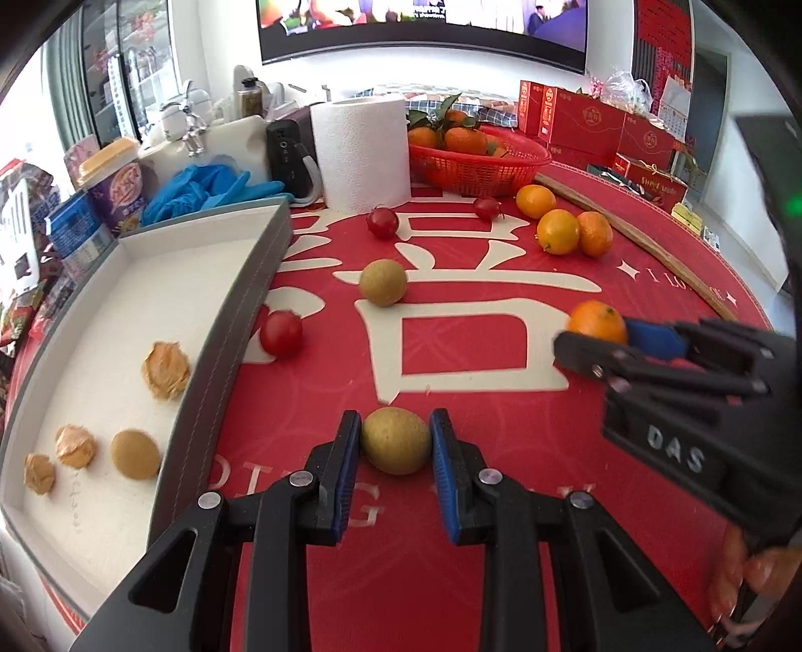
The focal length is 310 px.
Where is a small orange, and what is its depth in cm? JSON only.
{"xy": [594, 227], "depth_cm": 18.8}
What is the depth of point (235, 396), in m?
0.14
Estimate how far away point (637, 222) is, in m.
0.27
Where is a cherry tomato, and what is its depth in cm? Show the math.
Location: (282, 329)
Edge pixels: (280, 310), (280, 357)
Size in pixels = 357 - 310 = 47 px
True size ≈ 2.4 cm
Distance = focal length × true size / size in pixels = 310 × 2.4 / 47 = 15.8 cm
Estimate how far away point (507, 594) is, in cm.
4.0
